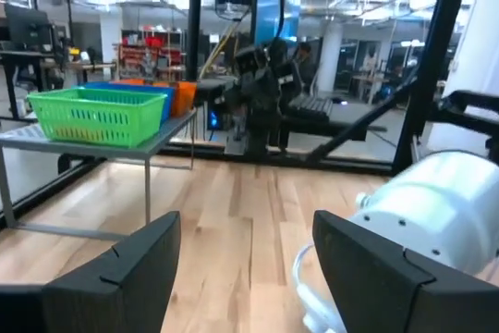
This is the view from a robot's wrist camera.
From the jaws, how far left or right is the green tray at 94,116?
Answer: left by 6.5 in
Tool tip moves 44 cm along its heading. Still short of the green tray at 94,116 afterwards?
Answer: no
